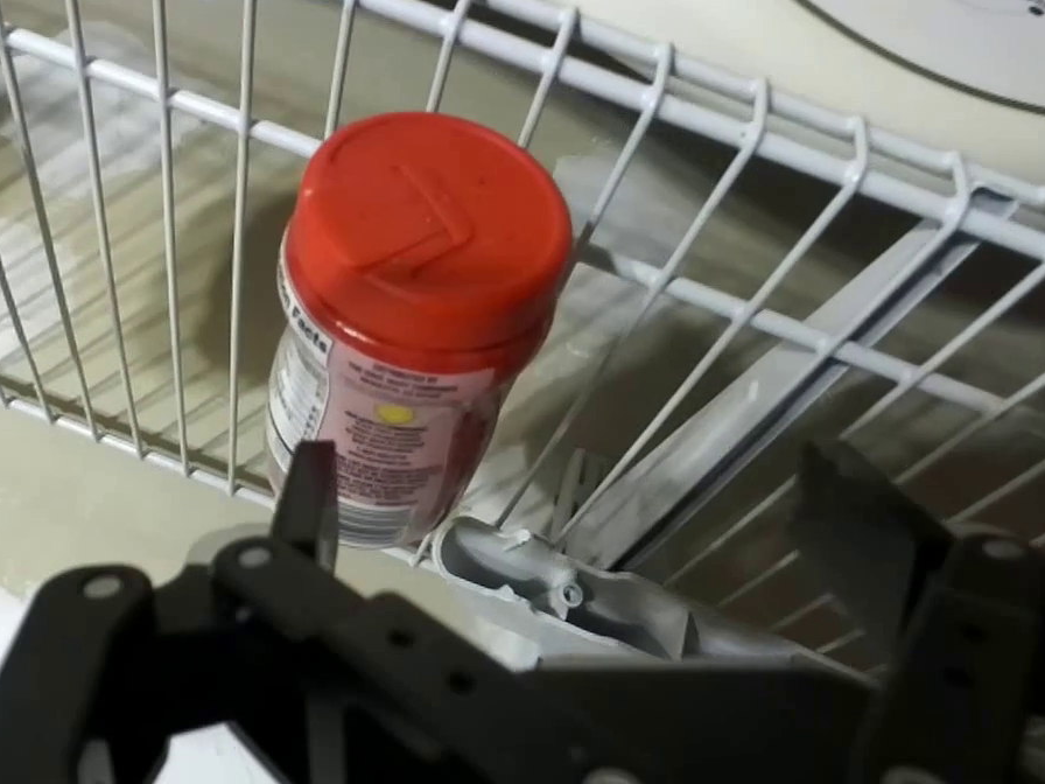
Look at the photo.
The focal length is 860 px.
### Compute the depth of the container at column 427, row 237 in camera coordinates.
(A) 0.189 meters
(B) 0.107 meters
(A)

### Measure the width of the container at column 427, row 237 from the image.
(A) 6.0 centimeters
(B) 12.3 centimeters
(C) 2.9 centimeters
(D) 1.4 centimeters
(A)

